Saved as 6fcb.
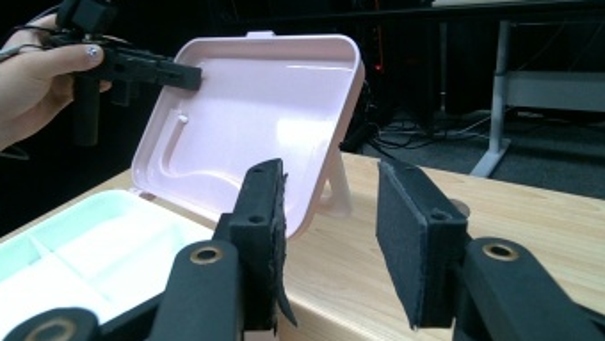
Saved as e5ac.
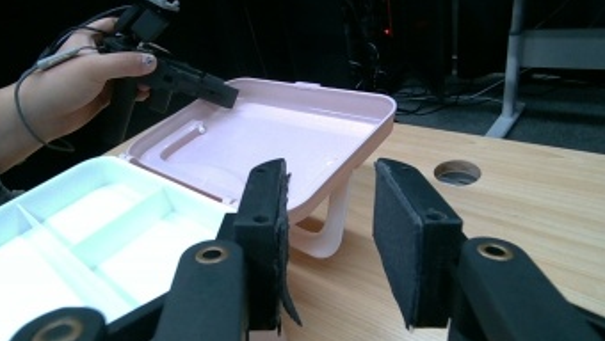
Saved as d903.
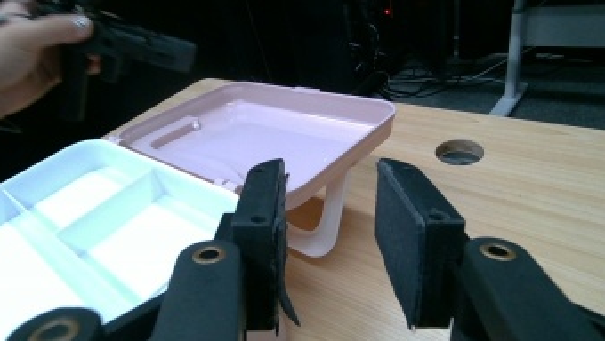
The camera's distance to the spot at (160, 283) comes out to 21.1 cm.
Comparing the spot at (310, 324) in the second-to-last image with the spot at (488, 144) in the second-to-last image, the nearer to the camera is the spot at (310, 324) in the second-to-last image.
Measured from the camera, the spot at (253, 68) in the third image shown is 166.0 cm away.
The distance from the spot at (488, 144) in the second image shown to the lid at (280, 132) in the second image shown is 26.6 cm.
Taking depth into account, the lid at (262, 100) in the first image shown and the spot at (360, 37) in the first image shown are 187.2 cm apart.
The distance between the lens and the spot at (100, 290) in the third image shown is 20.2 cm.
